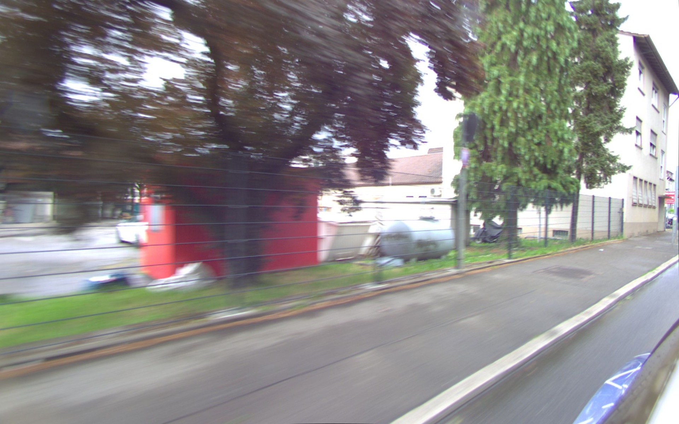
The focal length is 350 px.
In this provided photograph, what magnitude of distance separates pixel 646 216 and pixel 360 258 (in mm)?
18877

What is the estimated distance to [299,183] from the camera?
7.63 meters

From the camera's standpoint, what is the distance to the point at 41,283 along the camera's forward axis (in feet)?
24.6

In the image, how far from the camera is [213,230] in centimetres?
639

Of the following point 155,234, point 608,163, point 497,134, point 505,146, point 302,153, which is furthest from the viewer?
point 608,163

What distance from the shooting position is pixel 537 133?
1194 cm

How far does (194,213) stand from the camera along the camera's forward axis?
5.86 meters

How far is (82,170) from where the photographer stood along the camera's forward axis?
3.86 m

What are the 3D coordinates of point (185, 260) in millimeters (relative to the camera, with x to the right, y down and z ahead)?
(-3202, 1085, 7504)

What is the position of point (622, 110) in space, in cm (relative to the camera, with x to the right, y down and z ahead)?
(1226, -399, 1495)

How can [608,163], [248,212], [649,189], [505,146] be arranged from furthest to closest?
[649,189] > [608,163] > [505,146] > [248,212]

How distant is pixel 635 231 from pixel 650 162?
4.95 meters

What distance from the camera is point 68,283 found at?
25.0ft

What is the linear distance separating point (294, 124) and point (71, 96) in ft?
9.92

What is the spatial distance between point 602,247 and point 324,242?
981 cm

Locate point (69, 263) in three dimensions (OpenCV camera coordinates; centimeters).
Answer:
(-764, 154, 1011)

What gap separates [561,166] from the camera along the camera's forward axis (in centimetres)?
1280

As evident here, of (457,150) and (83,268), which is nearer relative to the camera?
(83,268)

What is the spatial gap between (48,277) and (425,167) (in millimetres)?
25888

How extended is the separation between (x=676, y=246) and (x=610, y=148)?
14.4 ft

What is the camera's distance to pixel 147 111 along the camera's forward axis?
5.16 m

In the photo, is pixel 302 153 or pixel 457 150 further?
pixel 457 150

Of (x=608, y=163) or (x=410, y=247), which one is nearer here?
(x=410, y=247)
